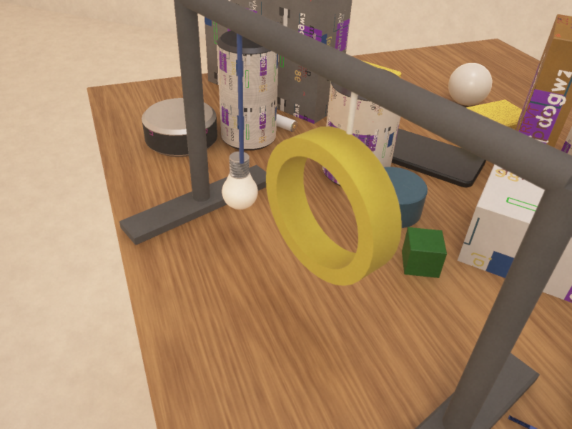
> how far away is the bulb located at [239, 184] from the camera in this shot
42.3cm
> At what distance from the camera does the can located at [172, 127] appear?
55.9cm
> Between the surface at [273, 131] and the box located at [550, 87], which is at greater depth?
The surface at [273, 131]
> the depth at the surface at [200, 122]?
44.3cm
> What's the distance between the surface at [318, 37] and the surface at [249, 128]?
13.2cm
